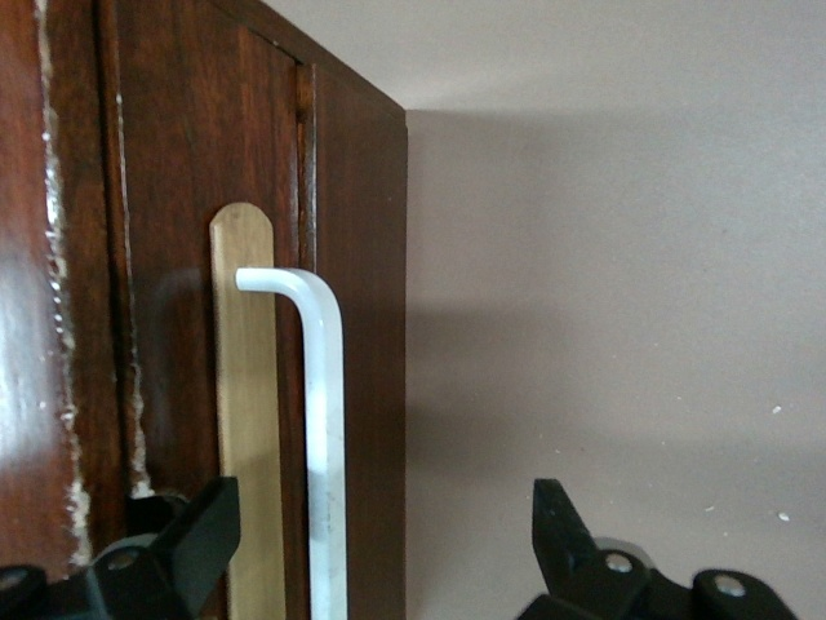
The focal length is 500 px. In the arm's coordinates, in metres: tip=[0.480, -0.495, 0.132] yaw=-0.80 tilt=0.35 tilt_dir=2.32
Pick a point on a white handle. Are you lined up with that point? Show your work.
White handle: at (324, 426)
Spot straight below the gripper: (482, 401)
Gap right in the picture ≈ -0.013 m
Gap up in the picture ≈ 0.030 m, ignoring height (the point only appears below the landing spot because of the viewpoint)
Picture right, in the arm's axes = (cos(yaw), sin(yaw)) = (cos(-0.80), sin(-0.80)) = (0.697, -0.717)
Picture up, in the arm's axes = (-sin(yaw), cos(yaw)) = (0.717, 0.697)
Move = gap right · picture right + gap up · picture up = -0.013 · (0.697, -0.717) + 0.030 · (0.717, 0.697) = (0.012, 0.030) m
Goal = tip + move = (0.480, -0.495) + (0.012, 0.030) = (0.492, -0.465) m
Length of the move = √(0.012² + 0.030²) = 0.032 m
Lined up (within 0.02 m)? 0.032 ≥ 0.02, so no
